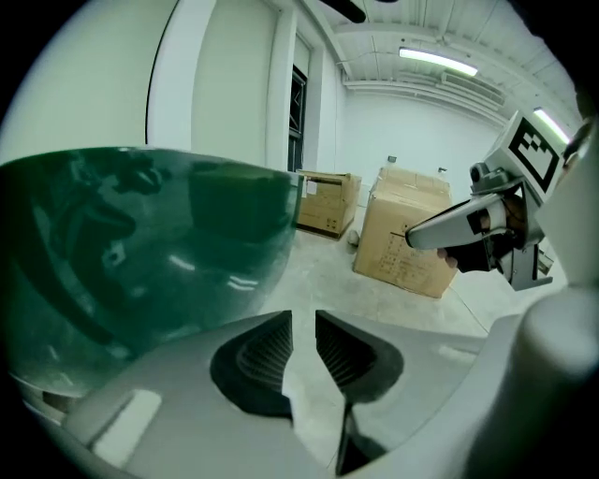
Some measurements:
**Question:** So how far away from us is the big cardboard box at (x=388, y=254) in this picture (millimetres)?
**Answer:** About 654 millimetres from the camera.

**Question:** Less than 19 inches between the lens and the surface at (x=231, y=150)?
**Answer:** nope

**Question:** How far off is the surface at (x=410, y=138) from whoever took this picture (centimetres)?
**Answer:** Roughly 198.7 centimetres from the viewpoint.

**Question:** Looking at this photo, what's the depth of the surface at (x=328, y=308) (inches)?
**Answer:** Roughly 22.7 inches from the viewpoint.

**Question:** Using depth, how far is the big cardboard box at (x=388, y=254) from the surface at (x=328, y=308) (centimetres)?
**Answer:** The distance is about 40.6 centimetres.

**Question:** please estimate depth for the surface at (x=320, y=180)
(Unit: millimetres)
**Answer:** 1006 millimetres from the camera.

